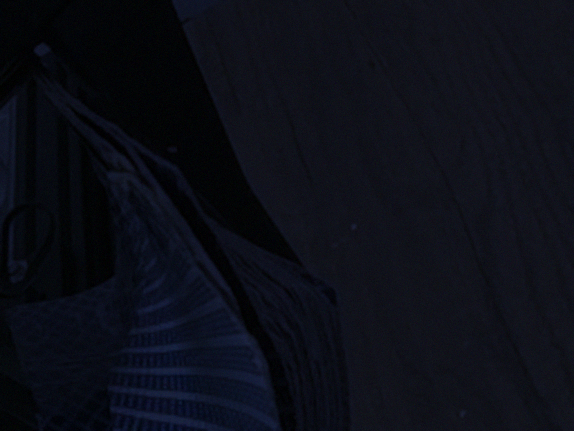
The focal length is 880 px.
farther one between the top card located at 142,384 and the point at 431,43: the point at 431,43
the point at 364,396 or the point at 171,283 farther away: the point at 364,396
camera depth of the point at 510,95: 43.3cm
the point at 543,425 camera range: 34.7cm
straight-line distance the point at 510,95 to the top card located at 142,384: 33.4cm
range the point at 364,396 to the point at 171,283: 27.3cm
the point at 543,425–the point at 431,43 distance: 21.9cm
